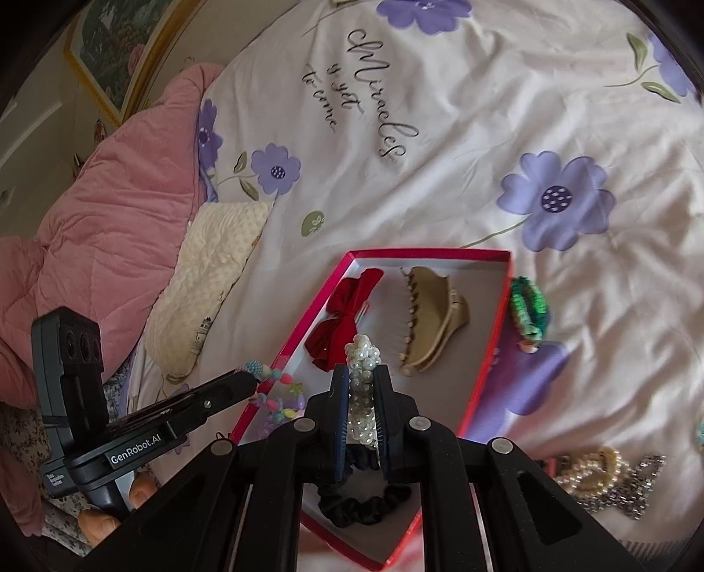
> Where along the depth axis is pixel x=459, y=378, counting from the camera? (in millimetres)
199 mm.
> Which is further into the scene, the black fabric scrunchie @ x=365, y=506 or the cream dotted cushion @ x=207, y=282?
The cream dotted cushion.
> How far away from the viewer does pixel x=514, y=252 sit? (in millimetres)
263 mm.
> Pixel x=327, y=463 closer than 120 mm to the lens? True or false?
True.
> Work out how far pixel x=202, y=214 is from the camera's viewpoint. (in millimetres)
624 mm.
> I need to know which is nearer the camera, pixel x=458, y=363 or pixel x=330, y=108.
Pixel x=458, y=363.
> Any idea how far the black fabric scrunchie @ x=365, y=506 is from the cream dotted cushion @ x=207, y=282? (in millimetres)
507 mm.
